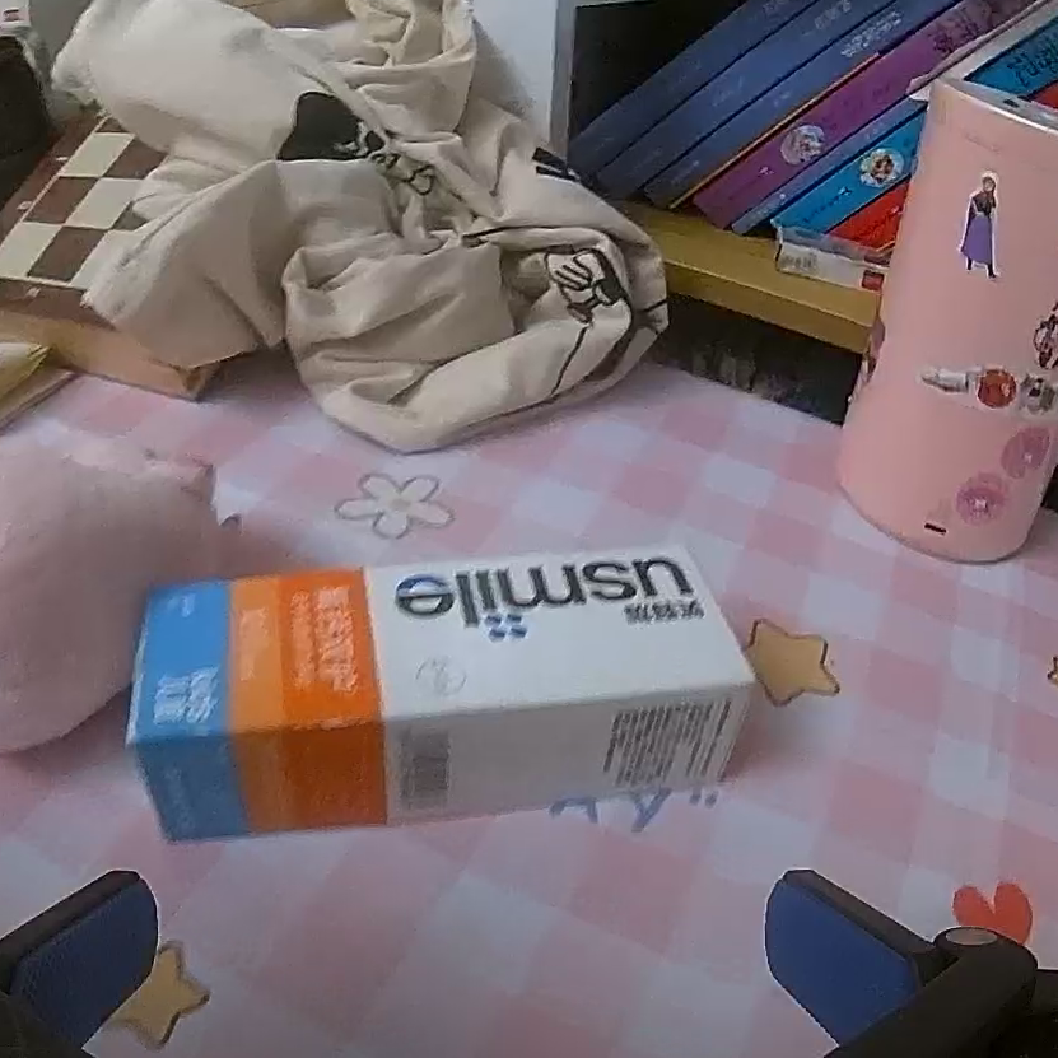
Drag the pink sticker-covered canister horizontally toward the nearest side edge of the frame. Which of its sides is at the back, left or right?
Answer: Left
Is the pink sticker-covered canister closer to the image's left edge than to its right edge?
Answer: No
